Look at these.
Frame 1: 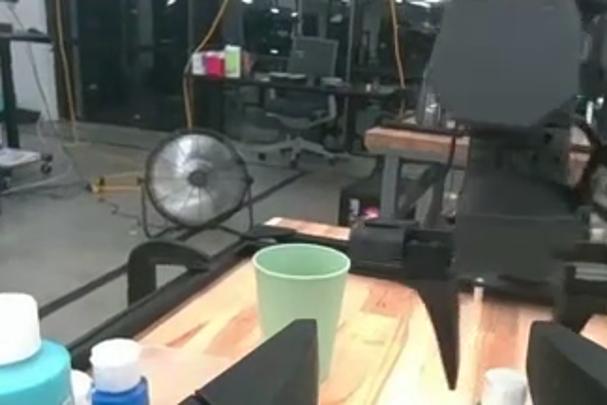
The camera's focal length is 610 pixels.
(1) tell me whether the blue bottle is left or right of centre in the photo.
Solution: Left
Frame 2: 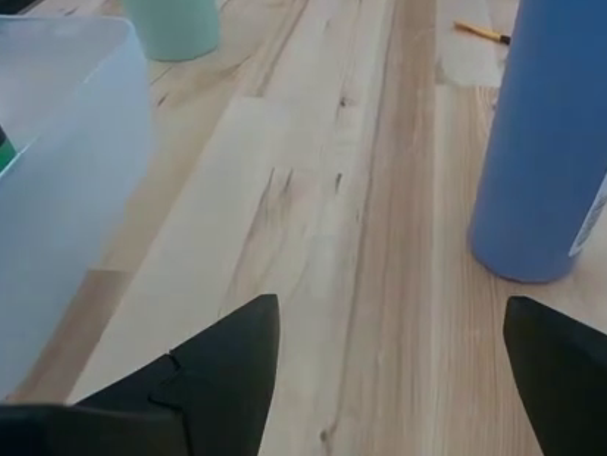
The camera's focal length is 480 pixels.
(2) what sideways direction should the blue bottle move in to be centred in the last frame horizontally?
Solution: Left
